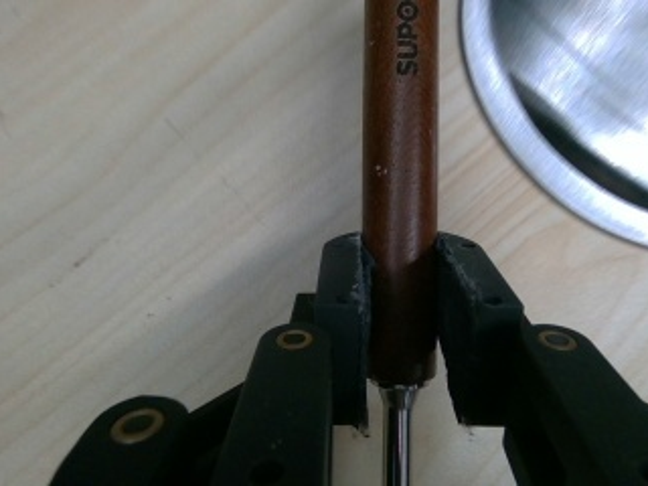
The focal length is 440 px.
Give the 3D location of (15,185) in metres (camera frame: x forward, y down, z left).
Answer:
(0.138, -0.017, 0.091)

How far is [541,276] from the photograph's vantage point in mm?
127

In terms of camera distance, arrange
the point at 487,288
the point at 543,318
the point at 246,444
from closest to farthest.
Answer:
the point at 246,444 → the point at 487,288 → the point at 543,318

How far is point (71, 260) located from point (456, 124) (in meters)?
0.122

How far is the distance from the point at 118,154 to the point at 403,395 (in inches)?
4.27

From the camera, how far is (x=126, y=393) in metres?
0.127

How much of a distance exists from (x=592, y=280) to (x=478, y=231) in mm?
37

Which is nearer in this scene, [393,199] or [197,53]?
[393,199]

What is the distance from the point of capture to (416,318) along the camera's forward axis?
3.62 inches

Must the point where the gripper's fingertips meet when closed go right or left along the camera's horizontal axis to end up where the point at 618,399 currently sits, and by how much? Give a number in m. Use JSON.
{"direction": "right", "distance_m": 0.019}

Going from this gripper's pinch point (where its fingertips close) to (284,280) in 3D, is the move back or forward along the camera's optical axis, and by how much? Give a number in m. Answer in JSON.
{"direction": "forward", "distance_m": 0.018}

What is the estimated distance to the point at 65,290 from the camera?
0.434ft

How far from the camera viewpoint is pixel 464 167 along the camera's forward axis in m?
0.133

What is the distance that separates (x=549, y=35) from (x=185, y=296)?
0.138m

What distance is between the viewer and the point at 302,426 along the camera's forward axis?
0.054 m

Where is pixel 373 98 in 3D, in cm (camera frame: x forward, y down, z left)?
(9.4, -3.1, -1.1)

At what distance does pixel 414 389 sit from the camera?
0.092 m

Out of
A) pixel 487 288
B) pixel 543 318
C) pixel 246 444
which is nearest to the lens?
pixel 246 444

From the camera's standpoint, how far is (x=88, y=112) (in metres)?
0.140

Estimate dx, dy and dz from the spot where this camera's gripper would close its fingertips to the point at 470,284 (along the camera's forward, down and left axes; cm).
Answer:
(-3.5, 0.0, -0.7)

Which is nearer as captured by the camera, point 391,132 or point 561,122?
point 391,132

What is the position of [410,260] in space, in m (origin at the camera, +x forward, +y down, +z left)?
(0.092, 0.004, -0.018)

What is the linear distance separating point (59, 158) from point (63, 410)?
0.073 meters

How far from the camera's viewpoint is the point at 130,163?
13.7 cm

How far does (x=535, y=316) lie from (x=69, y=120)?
15.3cm

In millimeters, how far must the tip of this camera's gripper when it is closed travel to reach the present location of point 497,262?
36

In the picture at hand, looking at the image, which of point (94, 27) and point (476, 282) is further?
point (94, 27)
